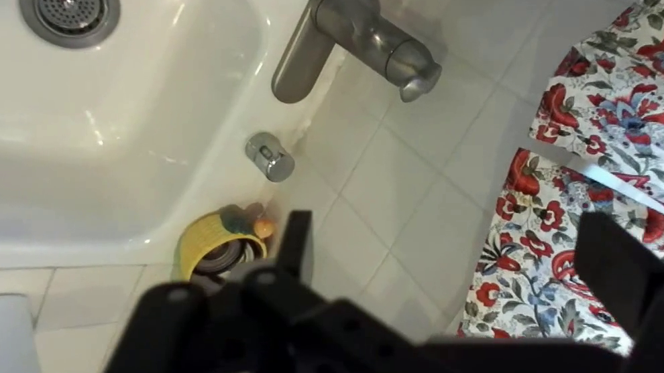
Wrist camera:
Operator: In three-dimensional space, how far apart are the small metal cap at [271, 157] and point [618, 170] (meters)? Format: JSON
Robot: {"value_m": 0.398}
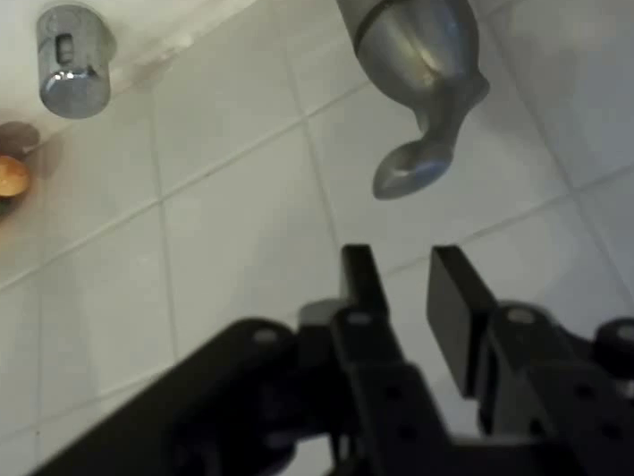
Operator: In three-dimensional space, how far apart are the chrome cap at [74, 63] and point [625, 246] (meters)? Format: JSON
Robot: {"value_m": 0.317}
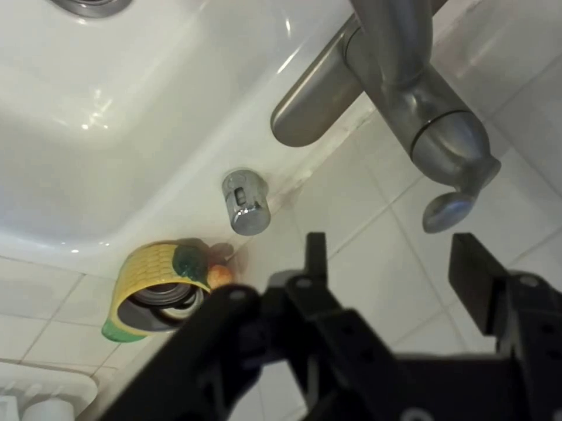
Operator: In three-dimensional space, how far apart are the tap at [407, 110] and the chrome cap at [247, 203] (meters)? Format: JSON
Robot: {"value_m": 0.205}
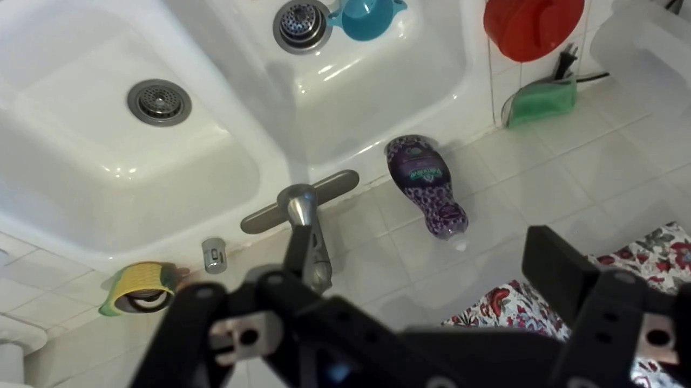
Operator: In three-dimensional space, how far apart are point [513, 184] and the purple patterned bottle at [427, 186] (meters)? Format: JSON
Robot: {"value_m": 0.184}
